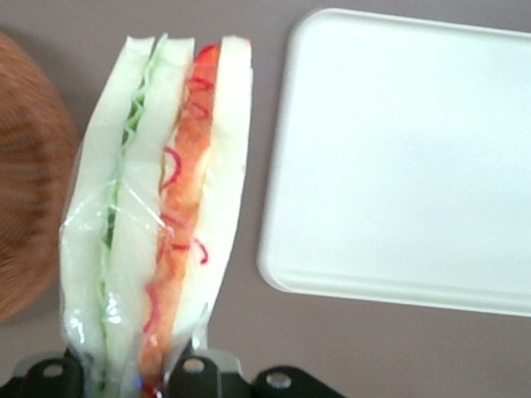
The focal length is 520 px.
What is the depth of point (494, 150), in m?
0.479
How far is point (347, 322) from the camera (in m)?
0.514
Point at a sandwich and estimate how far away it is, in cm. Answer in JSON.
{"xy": [157, 215], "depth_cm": 12.7}
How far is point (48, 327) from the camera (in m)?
0.517
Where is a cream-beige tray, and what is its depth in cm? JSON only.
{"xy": [452, 164], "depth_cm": 48.2}
